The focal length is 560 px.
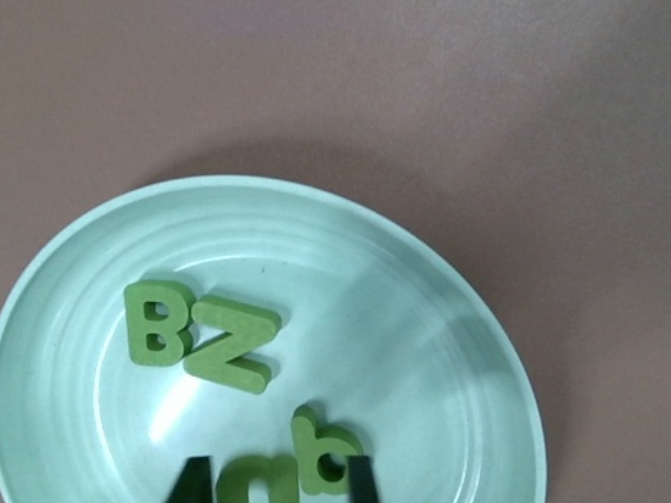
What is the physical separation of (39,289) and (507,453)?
0.167 m

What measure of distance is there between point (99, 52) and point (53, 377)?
12.2 centimetres

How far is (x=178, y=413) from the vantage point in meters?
0.210

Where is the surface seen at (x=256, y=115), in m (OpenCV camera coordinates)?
(-0.027, -0.046, 0.189)

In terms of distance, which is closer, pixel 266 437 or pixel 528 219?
pixel 528 219

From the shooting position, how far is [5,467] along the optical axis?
0.657 feet

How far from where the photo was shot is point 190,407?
0.208 m

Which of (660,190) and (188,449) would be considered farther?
(188,449)

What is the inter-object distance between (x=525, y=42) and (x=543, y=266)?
70 millimetres

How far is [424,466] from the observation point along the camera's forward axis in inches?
7.78

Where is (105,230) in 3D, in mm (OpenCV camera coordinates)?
(-76, -7, 181)

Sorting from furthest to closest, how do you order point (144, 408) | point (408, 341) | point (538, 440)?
point (144, 408)
point (408, 341)
point (538, 440)

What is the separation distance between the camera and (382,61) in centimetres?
18.0

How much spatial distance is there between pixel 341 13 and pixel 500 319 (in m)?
0.113

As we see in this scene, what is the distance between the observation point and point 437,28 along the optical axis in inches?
6.94

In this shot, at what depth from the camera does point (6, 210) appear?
210mm

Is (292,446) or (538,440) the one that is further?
(292,446)

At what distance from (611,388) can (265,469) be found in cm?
12.7

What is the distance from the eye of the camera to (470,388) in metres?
0.182

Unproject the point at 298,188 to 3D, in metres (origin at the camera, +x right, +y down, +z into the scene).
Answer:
(-0.011, -0.018, 0.165)

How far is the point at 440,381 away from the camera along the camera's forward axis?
0.619 ft

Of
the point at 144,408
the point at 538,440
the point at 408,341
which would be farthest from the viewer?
the point at 144,408

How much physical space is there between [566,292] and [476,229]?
0.120 feet
